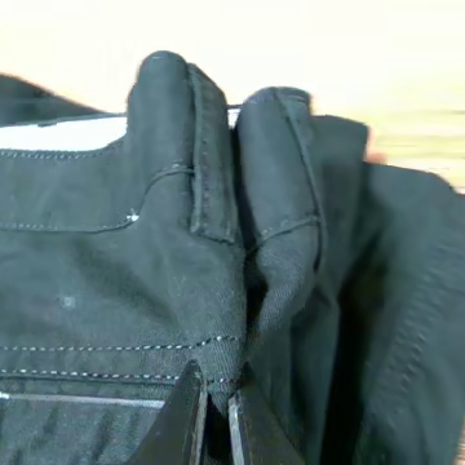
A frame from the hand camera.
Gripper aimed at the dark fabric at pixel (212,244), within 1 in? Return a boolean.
True
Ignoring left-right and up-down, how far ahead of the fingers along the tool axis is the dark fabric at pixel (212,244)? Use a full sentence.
In the pointing direction, the distance still to close between the jaws and the dark fabric at pixel (212,244) is 4.1 cm.
